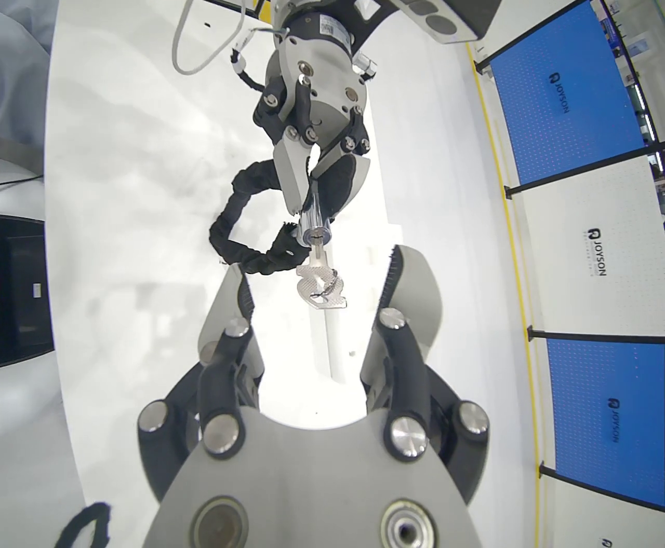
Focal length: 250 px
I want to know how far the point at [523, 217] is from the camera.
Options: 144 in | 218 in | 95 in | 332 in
95 in

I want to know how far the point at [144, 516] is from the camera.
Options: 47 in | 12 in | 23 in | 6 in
12 in

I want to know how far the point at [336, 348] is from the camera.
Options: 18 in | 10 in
18 in

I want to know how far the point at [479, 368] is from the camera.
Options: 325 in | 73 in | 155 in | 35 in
73 in

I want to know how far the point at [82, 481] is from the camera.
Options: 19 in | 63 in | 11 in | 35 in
11 in

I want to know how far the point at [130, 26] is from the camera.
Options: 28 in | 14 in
14 in

